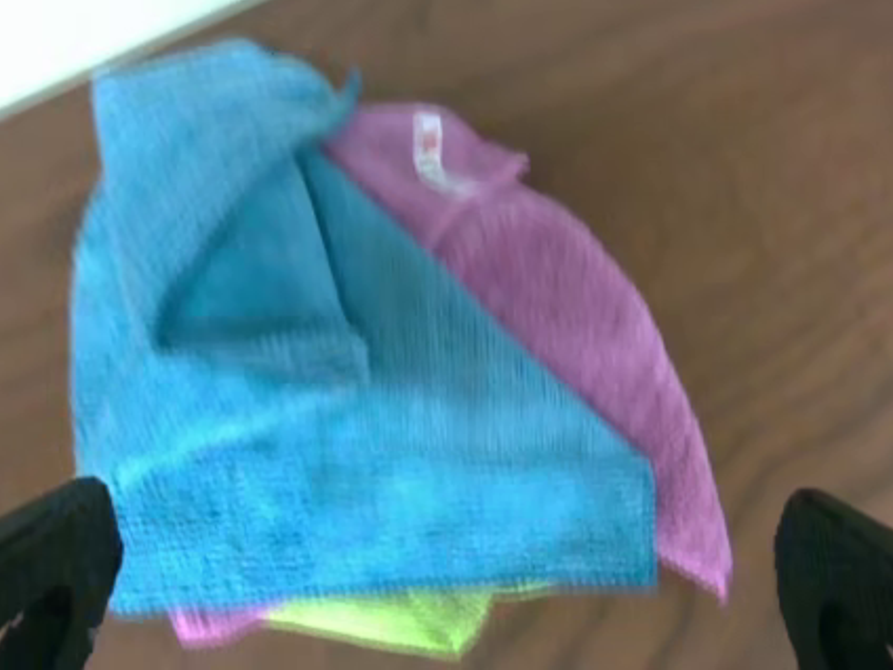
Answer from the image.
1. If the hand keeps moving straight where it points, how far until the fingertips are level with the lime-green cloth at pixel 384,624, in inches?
3.5
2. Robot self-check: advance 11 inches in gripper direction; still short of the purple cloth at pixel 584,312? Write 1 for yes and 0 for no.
0
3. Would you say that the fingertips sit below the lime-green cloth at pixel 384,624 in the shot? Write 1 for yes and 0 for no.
0
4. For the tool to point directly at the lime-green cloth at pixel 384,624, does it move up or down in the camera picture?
down
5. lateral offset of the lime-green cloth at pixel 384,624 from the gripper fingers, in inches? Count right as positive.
-0.8
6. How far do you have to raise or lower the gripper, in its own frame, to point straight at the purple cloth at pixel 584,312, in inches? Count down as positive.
1.2
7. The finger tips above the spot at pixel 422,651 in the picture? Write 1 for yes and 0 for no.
1
